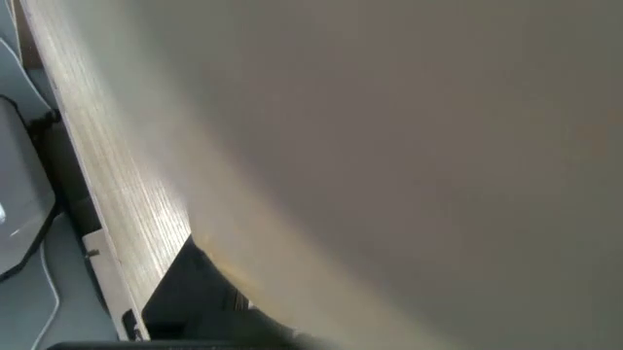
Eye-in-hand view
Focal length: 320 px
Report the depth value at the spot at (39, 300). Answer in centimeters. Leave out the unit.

82.9

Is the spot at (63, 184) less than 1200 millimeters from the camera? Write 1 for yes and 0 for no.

1

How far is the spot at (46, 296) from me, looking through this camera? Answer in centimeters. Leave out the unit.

83.8

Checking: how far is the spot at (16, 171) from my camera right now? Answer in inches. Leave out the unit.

32.7

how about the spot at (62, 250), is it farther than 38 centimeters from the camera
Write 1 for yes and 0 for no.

1

